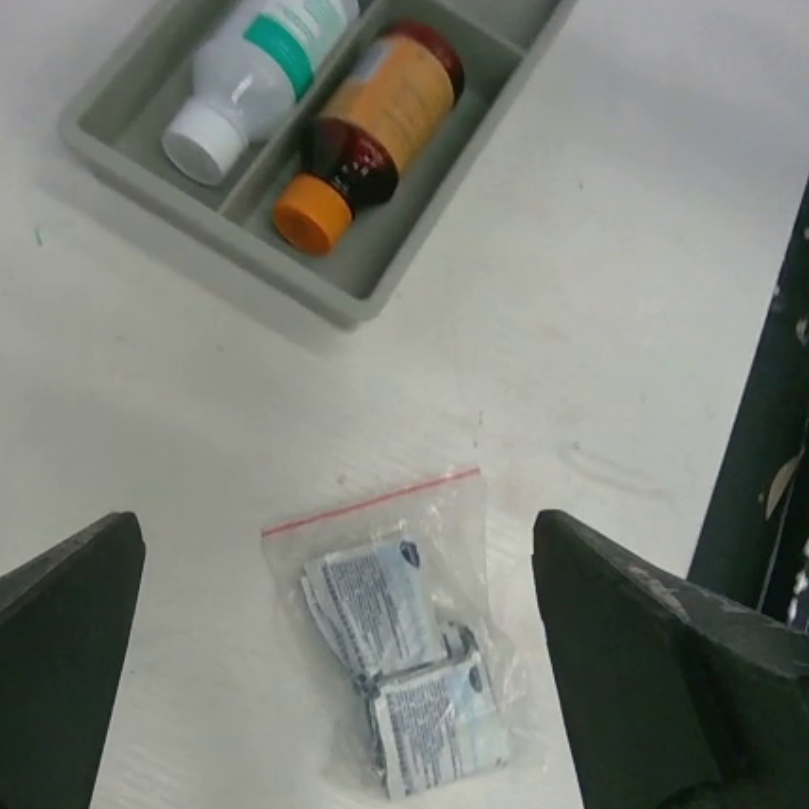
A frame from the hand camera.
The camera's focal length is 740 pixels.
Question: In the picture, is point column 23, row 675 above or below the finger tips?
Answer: below

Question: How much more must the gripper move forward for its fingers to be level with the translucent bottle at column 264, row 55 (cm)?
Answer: 21.4 cm

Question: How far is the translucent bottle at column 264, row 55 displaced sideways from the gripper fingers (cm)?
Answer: 2.7 cm left

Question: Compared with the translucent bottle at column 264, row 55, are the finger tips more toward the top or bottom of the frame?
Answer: bottom

